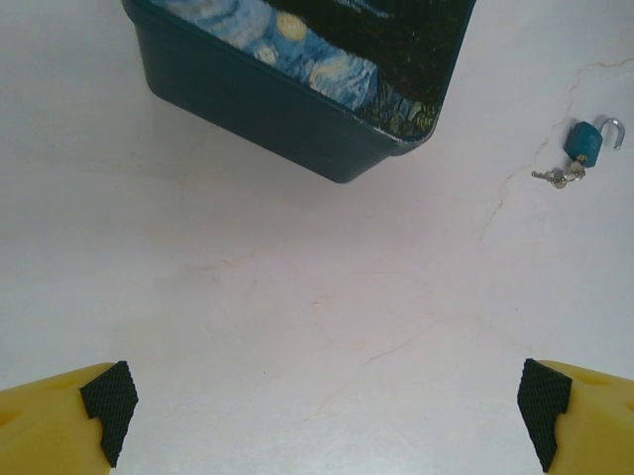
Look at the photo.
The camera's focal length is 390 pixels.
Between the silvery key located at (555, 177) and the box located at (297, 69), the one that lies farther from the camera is the silvery key.
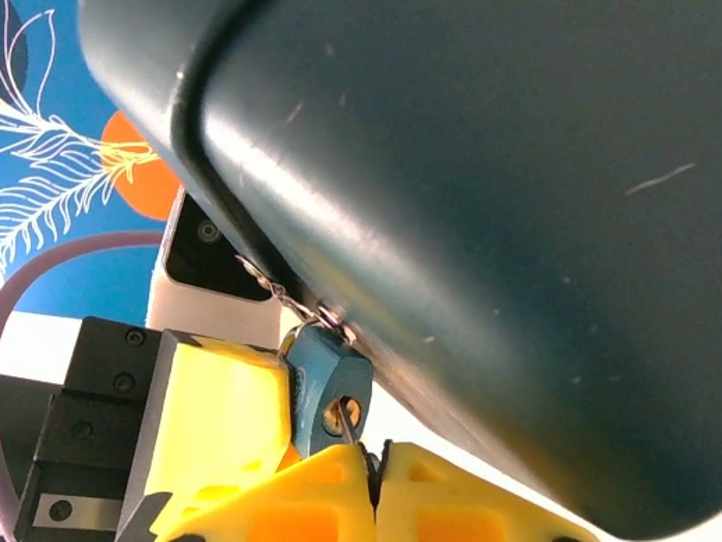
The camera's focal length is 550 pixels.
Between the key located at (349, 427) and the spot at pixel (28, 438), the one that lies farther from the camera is the spot at pixel (28, 438).
